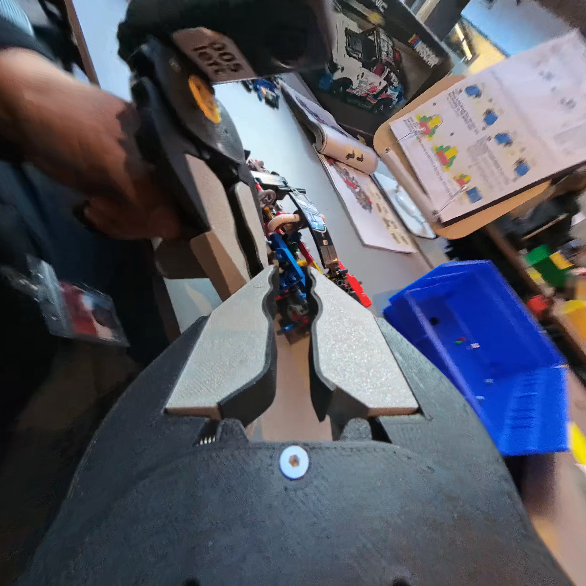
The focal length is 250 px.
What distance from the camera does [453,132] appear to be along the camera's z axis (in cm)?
55.7

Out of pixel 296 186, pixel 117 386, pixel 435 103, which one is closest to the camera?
pixel 117 386

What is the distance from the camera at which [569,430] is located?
25.3 centimetres

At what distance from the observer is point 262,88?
508 millimetres

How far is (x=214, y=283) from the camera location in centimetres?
13.8

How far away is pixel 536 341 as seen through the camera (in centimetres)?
43.9

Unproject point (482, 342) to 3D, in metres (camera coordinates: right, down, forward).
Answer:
(0.379, 0.100, 0.491)

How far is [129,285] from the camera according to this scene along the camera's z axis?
308 mm

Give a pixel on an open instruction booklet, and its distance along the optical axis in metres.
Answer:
(342, 142), 0.535 metres

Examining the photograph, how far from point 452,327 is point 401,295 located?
0.238 m

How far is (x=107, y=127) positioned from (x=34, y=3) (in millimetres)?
606

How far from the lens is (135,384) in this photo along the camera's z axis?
0.069 metres

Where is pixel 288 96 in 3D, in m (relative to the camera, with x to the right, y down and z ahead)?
(-0.010, -0.475, 0.594)

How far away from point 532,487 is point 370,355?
1.178 feet

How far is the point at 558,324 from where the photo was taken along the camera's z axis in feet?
4.264

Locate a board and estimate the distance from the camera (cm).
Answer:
[491, 127], 53.6 cm

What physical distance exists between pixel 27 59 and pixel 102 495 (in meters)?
0.221

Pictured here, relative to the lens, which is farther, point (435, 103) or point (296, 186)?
point (435, 103)

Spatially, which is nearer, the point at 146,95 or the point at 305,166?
the point at 146,95
